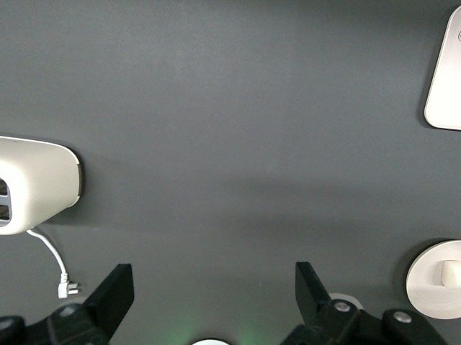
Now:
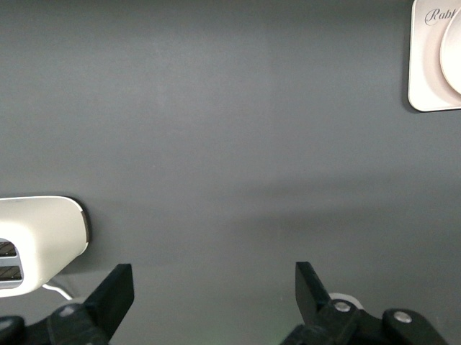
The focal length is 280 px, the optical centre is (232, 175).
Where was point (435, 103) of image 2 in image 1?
[449, 121]
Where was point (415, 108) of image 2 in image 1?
[429, 122]
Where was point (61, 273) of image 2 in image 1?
[47, 222]
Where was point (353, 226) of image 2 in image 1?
[343, 227]
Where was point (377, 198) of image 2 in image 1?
[372, 204]
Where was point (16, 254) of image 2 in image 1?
[7, 193]
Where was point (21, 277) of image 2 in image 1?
[8, 218]
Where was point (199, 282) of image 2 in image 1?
[183, 255]
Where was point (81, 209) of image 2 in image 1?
[77, 162]
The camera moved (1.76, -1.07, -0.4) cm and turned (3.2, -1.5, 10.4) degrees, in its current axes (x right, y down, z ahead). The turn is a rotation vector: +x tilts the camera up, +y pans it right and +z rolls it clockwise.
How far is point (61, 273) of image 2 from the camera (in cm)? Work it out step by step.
Same point in image 1: (47, 222)
Lens distortion: small
Without the rotation = (47, 222) rotated by (-3.2, 1.5, -10.4) degrees = (68, 269)
Disparity in x = 68 - 61 = 7 px, too small to triangulate
Estimated depth ≈ 61.5 cm
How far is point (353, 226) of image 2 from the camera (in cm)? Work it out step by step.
Same point in image 1: (343, 227)
Lens distortion: small
Without the rotation = (343, 227) rotated by (-3.2, 1.5, -10.4) degrees = (362, 222)
Disparity in x = 362 - 353 = 9 px, too small to triangulate
Estimated depth ≈ 59.4 cm
